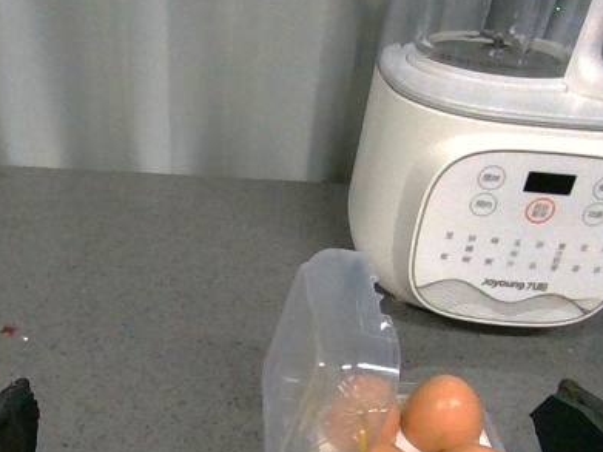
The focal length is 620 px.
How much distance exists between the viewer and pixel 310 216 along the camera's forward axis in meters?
0.647

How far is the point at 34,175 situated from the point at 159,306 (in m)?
0.300

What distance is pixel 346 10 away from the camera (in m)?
0.628

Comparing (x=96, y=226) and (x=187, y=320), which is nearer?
(x=187, y=320)

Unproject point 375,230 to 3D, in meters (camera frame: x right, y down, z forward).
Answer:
(0.055, 0.004, 0.478)

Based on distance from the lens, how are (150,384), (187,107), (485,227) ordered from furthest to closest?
1. (187,107)
2. (485,227)
3. (150,384)

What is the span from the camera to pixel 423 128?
1.390 feet

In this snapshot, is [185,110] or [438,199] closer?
[438,199]

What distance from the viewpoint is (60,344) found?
413mm

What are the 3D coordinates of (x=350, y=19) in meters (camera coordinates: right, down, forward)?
(0.047, -0.204, 0.636)

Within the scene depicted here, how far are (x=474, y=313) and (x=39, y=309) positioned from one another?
1.061 feet

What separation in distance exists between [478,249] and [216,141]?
1.133 ft

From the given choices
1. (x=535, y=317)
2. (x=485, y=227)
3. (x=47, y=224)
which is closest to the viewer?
(x=485, y=227)

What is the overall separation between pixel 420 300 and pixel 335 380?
23.7cm

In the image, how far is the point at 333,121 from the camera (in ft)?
2.226

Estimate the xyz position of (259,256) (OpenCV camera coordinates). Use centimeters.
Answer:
(-3.8, 2.8, 55.8)

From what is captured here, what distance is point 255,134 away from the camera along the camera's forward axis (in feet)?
2.237

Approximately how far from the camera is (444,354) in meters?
0.461

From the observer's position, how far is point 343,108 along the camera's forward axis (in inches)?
26.65

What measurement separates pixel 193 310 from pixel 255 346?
62 millimetres

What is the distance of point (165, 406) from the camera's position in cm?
37.5

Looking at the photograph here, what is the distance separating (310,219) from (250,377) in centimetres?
26.1

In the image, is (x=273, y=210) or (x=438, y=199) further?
(x=273, y=210)
